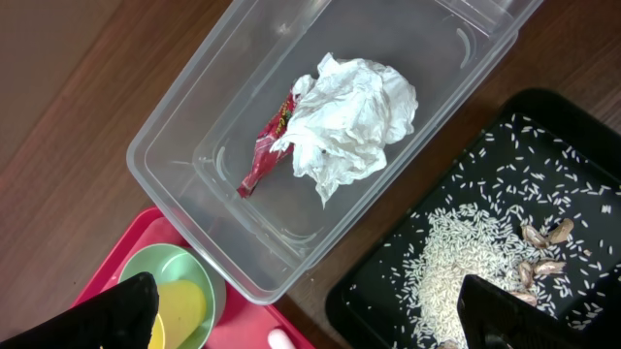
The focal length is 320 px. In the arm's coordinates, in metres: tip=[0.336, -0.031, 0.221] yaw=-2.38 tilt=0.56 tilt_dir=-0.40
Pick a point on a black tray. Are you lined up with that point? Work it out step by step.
Black tray: pixel (367, 318)
Where the gripper would land: (364, 226)
Error right in the picture ≈ 0.003 m
Error up in the picture ≈ -0.091 m
Picture right, in the arm's axes = (cos(yaw), sin(yaw)) = (cos(-2.38), sin(-2.38)) = (-0.724, -0.690)
Picture up, in the arm's axes = (-sin(yaw), cos(yaw)) = (0.690, -0.724)
Move = error right * picture right + error up * picture up = 0.003 * (-0.724, -0.690) + (-0.091) * (0.690, -0.724) = (-0.065, 0.064) m
Target = tip + move = (0.336, -0.031) + (-0.065, 0.064) = (0.271, 0.033) m
Distance to move = sqrt((-0.065)^2 + 0.064^2) = 0.091 m
Lined up (within 0.02 m)? 0.091 >= 0.02, so no
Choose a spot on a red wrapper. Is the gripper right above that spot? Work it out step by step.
Red wrapper: pixel (266, 159)
Where the gripper would land: (364, 226)
Error right in the picture ≈ -0.098 m
Error up in the picture ≈ 0.068 m
Picture right, in the arm's axes = (cos(yaw), sin(yaw)) = (cos(-2.38), sin(-2.38)) = (-0.724, -0.690)
Picture up, in the arm's axes = (-sin(yaw), cos(yaw)) = (0.690, -0.724)
Move = error right * picture right + error up * picture up = -0.098 * (-0.724, -0.690) + 0.068 * (0.690, -0.724) = (0.118, 0.018) m
Target = tip + move = (0.336, -0.031) + (0.118, 0.018) = (0.454, -0.013) m
Distance to move = sqrt(0.118^2 + 0.018^2) = 0.119 m
Lined up (within 0.02 m)? 0.119 >= 0.02, so no
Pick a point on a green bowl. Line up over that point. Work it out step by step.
Green bowl: pixel (165, 260)
Where the gripper would land: (364, 226)
Error right in the picture ≈ -0.212 m
Error up in the picture ≈ -0.040 m
Picture right, in the arm's axes = (cos(yaw), sin(yaw)) = (cos(-2.38), sin(-2.38)) = (-0.724, -0.690)
Picture up, in the arm's axes = (-sin(yaw), cos(yaw)) = (0.690, -0.724)
Move = error right * picture right + error up * picture up = -0.212 * (-0.724, -0.690) + (-0.040) * (0.690, -0.724) = (0.126, 0.175) m
Target = tip + move = (0.336, -0.031) + (0.126, 0.175) = (0.462, 0.144) m
Distance to move = sqrt(0.126^2 + 0.175^2) = 0.216 m
Lined up before moving (within 0.02 m)? 0.216 >= 0.02, so no
